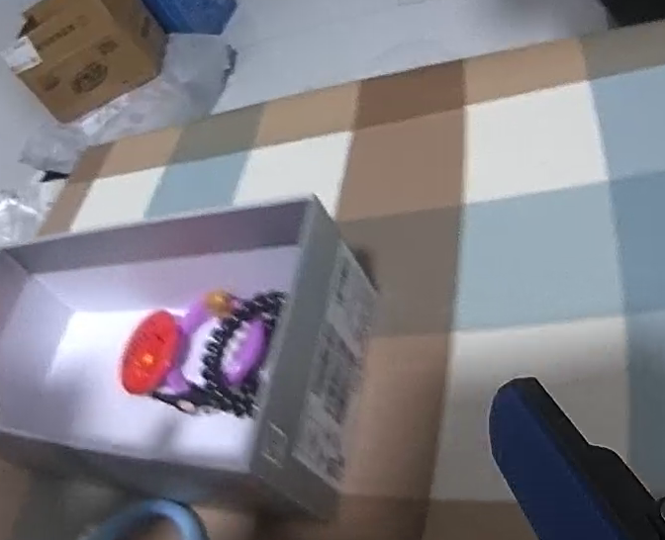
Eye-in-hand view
farther from camera (the spot at pixel 339,387 vs the spot at pixel 236,61) - The spot at pixel 236,61.
the spot at pixel 96,407 depth (from camera) - 270 millimeters.
camera range to the spot at pixel 118,41 - 1043 millimeters.
